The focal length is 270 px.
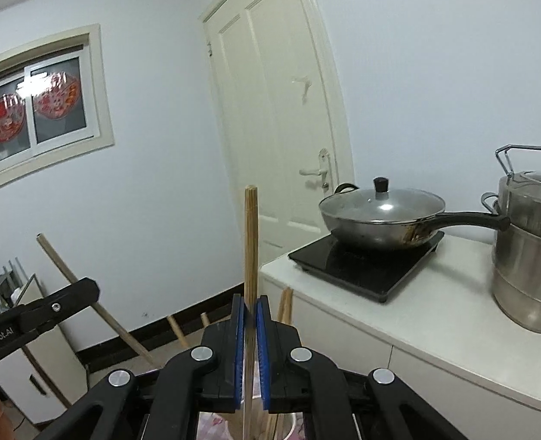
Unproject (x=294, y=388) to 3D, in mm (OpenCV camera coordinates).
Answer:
(8, 50, 67)

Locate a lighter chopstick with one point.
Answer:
(250, 240)

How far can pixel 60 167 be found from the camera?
44.66 inches

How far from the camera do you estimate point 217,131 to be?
1.659 meters

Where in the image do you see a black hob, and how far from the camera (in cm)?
(370,262), 54.5 cm

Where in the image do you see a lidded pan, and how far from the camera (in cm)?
(383, 215), 52.2 cm

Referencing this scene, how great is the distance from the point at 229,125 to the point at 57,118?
1.082 m

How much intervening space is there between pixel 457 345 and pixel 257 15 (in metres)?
1.427

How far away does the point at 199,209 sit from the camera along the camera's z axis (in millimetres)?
1669

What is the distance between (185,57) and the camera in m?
1.445

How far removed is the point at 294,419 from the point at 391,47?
0.922 meters

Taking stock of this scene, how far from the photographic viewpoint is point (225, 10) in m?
1.175

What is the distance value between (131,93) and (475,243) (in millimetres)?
1772

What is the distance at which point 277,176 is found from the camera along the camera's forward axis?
1.321m

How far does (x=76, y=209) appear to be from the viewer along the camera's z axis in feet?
4.008

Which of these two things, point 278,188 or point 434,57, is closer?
point 434,57

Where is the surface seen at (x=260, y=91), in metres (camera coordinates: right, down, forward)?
(-0.040, -0.636, 1.209)

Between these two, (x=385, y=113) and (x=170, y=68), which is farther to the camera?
(x=170, y=68)

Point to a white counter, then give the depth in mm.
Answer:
(443, 335), 339 mm

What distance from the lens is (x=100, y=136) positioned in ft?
4.092

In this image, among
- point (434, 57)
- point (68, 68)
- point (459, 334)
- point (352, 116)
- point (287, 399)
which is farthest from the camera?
point (68, 68)
